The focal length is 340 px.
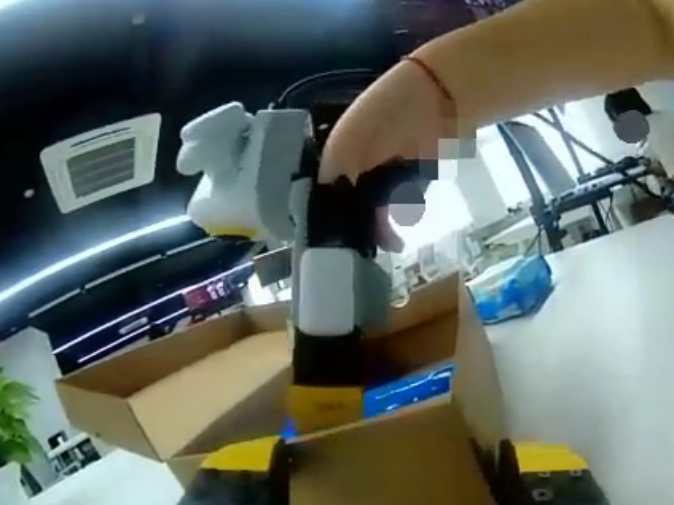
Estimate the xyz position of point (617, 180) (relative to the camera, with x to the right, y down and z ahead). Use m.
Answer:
(0.697, -0.215, 0.622)

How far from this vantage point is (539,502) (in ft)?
0.18

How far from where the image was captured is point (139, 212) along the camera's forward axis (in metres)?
3.23

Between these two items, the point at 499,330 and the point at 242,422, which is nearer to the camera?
the point at 242,422

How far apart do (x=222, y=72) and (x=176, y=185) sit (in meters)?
1.46

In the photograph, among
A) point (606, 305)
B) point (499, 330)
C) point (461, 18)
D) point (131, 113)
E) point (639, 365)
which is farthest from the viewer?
point (131, 113)

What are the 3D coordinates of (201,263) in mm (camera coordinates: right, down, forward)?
(-2478, 142, 5780)

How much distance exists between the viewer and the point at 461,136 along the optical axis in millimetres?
156

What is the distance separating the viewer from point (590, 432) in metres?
0.13

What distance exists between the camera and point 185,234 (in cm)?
480.9

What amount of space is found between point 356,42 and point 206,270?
4.55 meters

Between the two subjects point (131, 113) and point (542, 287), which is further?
point (131, 113)

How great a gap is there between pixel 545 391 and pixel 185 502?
245mm

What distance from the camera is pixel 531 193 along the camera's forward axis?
2.689 feet

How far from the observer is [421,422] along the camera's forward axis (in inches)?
3.45

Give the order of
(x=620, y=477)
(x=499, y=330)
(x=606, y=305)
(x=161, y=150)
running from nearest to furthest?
1. (x=620, y=477)
2. (x=606, y=305)
3. (x=499, y=330)
4. (x=161, y=150)

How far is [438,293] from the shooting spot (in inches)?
13.69

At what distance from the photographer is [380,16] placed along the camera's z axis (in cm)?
236.7

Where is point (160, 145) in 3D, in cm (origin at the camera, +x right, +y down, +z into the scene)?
(-156.8, -96.7, 255.4)

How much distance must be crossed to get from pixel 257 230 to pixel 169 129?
288.8 centimetres

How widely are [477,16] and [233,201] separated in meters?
1.00

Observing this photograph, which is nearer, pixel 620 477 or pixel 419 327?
pixel 620 477

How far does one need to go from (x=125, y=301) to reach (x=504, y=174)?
640.5 cm
